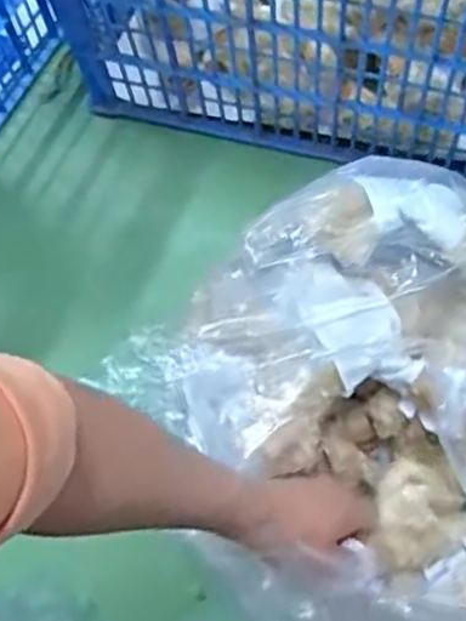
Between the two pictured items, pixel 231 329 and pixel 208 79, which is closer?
pixel 231 329

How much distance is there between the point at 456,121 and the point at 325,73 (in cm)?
20.0

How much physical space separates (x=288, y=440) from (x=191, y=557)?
328mm

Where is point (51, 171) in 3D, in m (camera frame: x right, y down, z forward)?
(-0.281, -0.222, 1.146)

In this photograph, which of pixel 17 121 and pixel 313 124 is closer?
pixel 313 124

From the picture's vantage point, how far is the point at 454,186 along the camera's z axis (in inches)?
28.20

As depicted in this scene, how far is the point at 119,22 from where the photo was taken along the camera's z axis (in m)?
1.043

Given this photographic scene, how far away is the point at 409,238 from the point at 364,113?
38.4cm

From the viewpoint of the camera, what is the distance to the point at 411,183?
69.6 cm

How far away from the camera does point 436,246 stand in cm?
67.4

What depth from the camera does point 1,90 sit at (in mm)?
1172

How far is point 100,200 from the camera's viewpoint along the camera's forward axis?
3.672 feet

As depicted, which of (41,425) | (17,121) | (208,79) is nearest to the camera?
(41,425)

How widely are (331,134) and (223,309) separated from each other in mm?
520

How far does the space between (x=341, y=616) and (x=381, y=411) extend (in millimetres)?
205

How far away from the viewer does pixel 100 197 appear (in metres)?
1.122

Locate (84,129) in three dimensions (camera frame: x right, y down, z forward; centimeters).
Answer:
(-23.7, -29.5, 116.2)

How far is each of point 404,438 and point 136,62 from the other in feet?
2.168

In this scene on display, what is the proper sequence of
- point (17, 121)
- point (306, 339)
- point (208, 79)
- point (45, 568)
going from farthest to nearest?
point (17, 121) > point (208, 79) > point (45, 568) > point (306, 339)

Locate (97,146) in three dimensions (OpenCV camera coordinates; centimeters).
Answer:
(-21.4, -26.6, 115.4)

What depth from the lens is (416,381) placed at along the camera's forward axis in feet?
2.170

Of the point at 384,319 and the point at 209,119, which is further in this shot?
the point at 209,119

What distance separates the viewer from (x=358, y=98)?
0.975 metres
